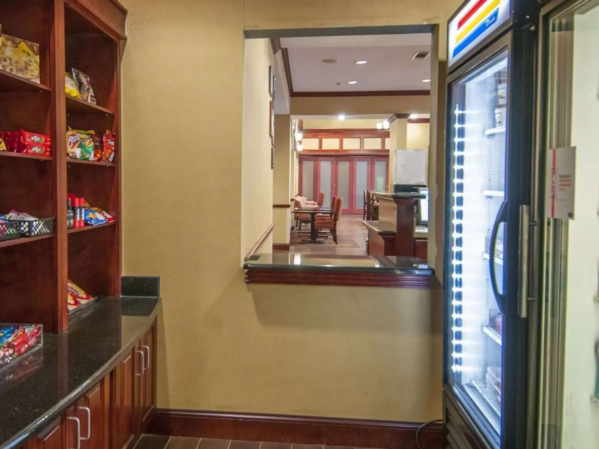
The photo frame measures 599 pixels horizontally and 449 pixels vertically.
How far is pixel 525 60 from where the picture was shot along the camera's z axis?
1542 millimetres

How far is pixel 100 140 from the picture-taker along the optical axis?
2.25 metres

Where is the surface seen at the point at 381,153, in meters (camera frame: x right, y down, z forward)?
(2.86, -2.54, 15.10)

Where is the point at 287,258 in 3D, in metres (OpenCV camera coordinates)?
(-0.08, 0.20, 2.64)

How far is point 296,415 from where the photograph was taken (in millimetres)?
2545

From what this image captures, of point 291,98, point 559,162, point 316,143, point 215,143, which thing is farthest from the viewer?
point 316,143

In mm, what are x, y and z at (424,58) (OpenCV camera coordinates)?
(1507, -2044, 5179)

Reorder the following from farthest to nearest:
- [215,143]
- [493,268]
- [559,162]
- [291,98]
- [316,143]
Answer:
[316,143] → [291,98] → [215,143] → [493,268] → [559,162]

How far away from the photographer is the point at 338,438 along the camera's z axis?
2.55m

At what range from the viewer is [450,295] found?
229 centimetres

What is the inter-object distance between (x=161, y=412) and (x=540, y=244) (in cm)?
218

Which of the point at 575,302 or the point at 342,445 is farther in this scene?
the point at 342,445

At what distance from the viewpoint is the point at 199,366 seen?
251 centimetres

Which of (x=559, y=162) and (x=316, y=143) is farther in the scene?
(x=316, y=143)

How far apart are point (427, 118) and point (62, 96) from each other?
9.98m

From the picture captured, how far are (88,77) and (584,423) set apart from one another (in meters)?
2.79

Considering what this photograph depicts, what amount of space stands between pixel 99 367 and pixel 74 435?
9.9 inches

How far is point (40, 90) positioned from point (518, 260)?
205cm

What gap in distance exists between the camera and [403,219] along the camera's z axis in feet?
15.5

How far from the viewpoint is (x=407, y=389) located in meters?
2.53

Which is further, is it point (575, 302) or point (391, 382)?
point (391, 382)

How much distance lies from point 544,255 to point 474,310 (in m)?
0.79

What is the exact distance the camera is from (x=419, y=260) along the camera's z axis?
8.69 feet
